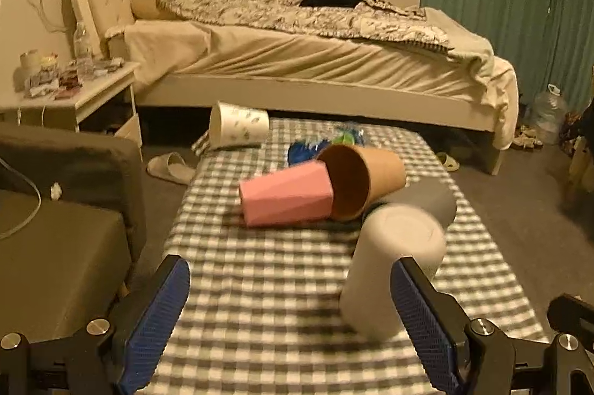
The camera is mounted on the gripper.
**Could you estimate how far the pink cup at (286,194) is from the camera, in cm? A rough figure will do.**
About 35 cm

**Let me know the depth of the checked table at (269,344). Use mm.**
About 247 mm

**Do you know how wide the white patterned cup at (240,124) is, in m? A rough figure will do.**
About 0.06 m

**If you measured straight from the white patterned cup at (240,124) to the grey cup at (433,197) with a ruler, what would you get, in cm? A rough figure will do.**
About 29 cm

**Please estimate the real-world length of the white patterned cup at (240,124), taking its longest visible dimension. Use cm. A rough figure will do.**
About 9 cm

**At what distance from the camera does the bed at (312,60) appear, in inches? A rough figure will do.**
About 51 in

